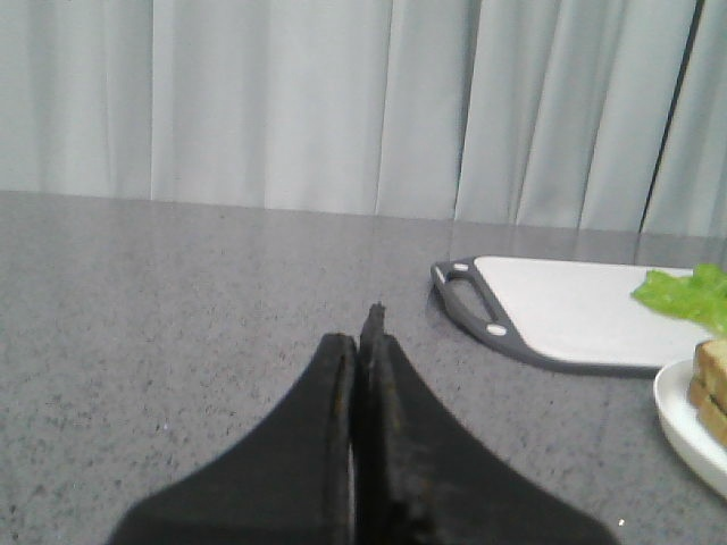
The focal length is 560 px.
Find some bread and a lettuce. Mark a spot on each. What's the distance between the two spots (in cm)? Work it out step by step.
Bread: at (708, 386), depth ≈ 34.4 cm
Lettuce: at (695, 298), depth ≈ 50.7 cm
Difference in the image plane ≈ 9.7 cm
Depth difference = 50.7 − 34.4 = 16.3 cm
Total distance = √(difference in the image plane² + depth difference²) = √(9.7² + 16.3²) = 19.0 cm
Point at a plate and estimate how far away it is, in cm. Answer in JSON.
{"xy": [685, 432], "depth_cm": 30.5}
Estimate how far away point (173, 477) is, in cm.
26.9
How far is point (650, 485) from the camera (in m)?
0.29
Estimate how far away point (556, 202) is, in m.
0.82
